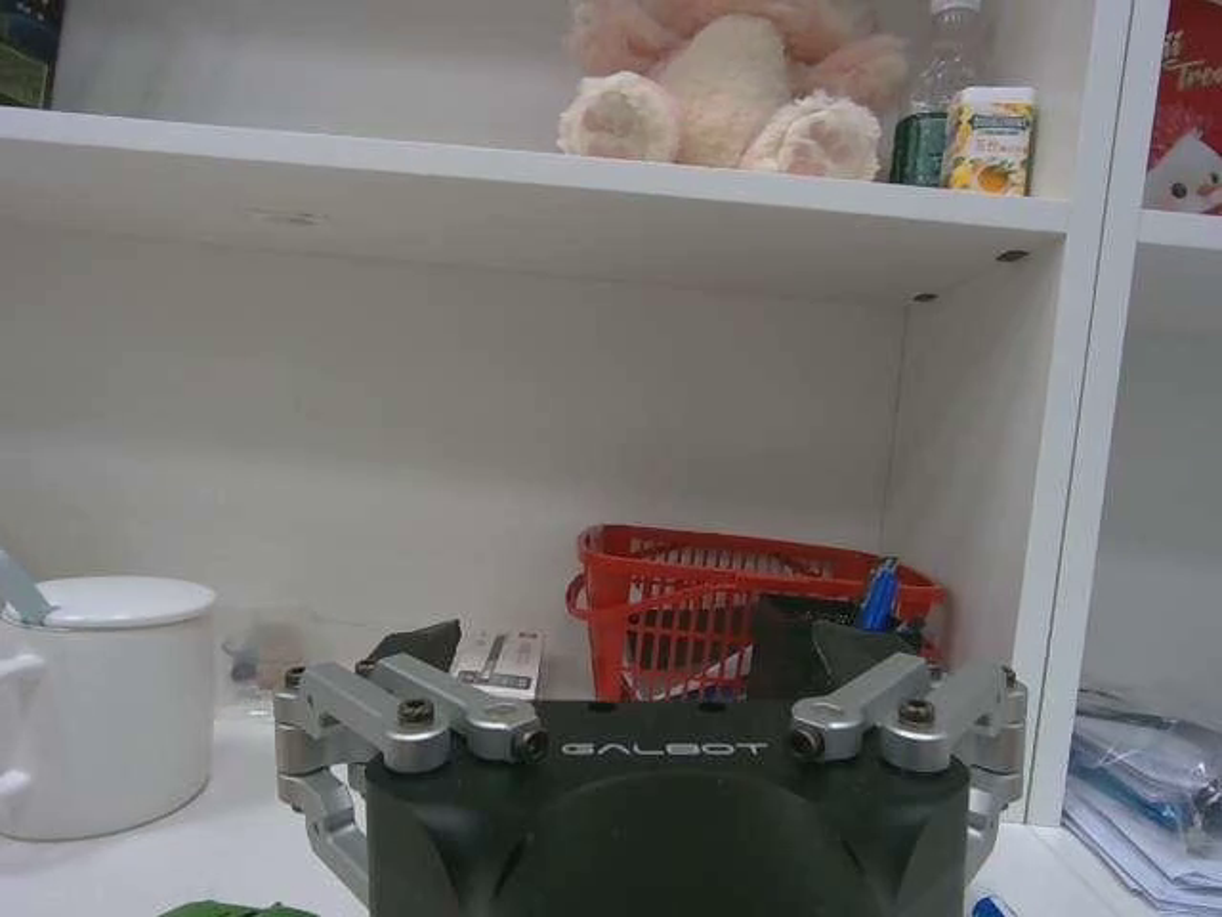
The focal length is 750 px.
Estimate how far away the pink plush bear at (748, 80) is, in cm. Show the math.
Real span ≈ 22.0 cm
Edge pixels: (582, 66), (894, 93)
Apparent span = √((894 - 582)² + (93 - 66)²) = 313 px
Depth = focal length × real span / apparent span = 750 × 22.0 / 313 = 52.7 cm
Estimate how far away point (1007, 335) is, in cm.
45.6
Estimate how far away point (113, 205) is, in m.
0.552
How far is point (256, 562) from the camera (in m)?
0.668
